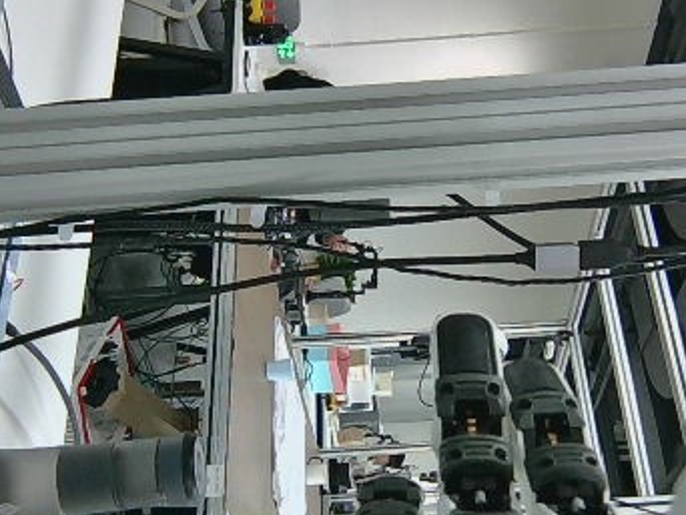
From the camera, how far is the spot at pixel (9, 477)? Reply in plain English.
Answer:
Its depth is about 92.7 centimeters.
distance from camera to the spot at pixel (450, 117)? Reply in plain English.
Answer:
Close to 49.9 centimeters.
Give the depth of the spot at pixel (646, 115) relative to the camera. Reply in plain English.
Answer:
It's roughly 49.6 centimeters from the lens.
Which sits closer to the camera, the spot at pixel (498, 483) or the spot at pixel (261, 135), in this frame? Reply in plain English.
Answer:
The spot at pixel (498, 483) is in front.
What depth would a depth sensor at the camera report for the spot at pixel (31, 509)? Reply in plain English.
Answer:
I'd say 93.1 centimeters.
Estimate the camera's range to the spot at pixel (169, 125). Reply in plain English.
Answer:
51.2 centimeters.
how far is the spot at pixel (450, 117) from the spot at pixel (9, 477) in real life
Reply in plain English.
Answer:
approx 64.7 centimeters
